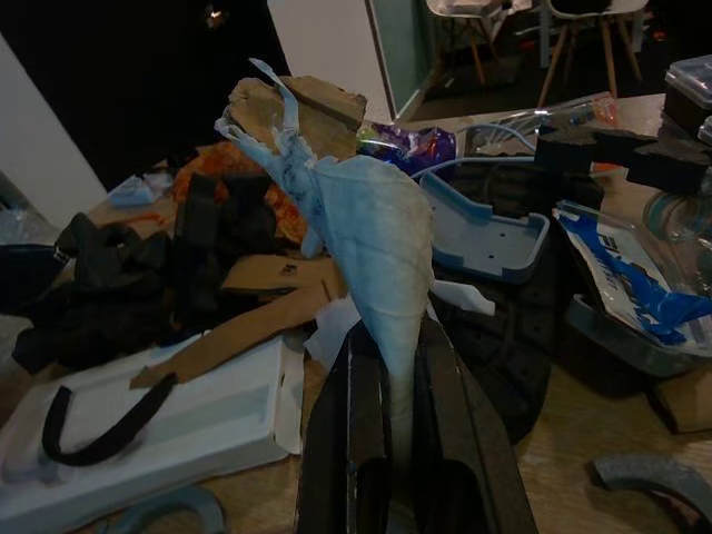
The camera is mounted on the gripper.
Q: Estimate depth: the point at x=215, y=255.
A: 11.8 inches, roughly.
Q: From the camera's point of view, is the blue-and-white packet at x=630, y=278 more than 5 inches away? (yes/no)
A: Yes.
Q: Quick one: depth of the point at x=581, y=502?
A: I'd say 6.5 inches.
